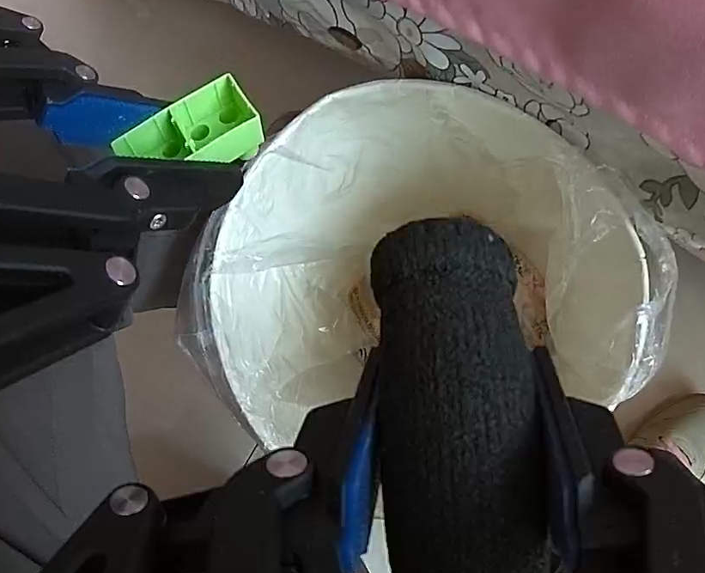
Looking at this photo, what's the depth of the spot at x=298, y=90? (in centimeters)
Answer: 66.1
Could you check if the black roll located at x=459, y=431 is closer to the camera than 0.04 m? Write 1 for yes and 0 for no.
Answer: 0
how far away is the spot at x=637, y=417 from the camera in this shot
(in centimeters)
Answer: 49.4
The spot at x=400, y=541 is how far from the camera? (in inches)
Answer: 3.5
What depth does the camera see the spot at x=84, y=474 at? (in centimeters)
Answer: 23.3
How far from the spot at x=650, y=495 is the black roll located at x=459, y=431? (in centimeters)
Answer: 3.5
